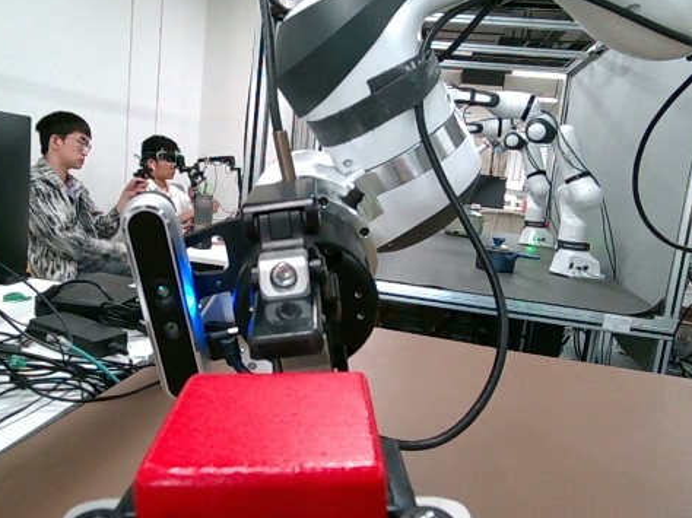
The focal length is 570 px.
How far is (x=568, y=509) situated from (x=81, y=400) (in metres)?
0.674

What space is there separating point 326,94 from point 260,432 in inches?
11.35

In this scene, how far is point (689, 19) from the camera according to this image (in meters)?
0.385

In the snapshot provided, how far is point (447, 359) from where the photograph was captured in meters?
1.213

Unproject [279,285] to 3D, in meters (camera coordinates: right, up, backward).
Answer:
(-0.033, -0.013, -0.281)

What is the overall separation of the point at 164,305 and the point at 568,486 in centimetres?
63.3

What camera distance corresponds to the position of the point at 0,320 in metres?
1.096

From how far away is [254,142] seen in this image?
130.1cm

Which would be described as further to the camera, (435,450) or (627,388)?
(627,388)

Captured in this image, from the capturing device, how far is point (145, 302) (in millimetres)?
322

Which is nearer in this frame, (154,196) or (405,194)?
(154,196)

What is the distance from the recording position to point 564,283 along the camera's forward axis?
2257 millimetres

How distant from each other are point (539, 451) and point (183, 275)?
0.686 meters

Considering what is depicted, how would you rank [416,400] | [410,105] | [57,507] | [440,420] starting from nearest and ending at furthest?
[410,105]
[57,507]
[440,420]
[416,400]

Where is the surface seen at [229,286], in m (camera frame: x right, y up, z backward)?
(-0.069, -0.016, -0.331)

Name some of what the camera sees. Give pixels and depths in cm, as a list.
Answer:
- red block (260, 491): 10.6 cm

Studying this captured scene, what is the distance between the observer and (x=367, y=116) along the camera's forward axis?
1.221 ft

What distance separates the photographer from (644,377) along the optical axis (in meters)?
1.241
